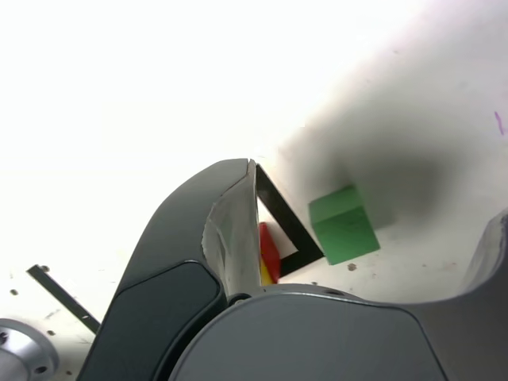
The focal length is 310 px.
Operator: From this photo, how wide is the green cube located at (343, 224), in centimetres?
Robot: around 3.8 cm
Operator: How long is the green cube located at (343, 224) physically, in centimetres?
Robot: around 5.4 cm
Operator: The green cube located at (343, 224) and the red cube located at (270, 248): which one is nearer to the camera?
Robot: the green cube
